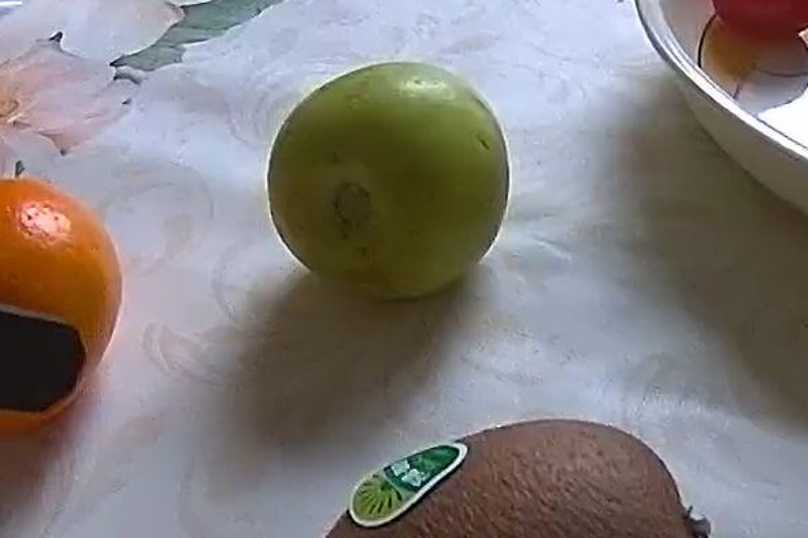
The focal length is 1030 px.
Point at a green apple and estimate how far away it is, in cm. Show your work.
Location: (386, 167)
Endpoints: (267, 180), (507, 180)
Size in pixels = 507 - 267 = 240 px
Actual size ≈ 5.1 cm
Depth = focal length × actual size / size in pixels = 1030 × 5.1 / 240 = 21.9 cm
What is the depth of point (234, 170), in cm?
26.0
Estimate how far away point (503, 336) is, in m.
0.220
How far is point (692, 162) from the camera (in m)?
0.258
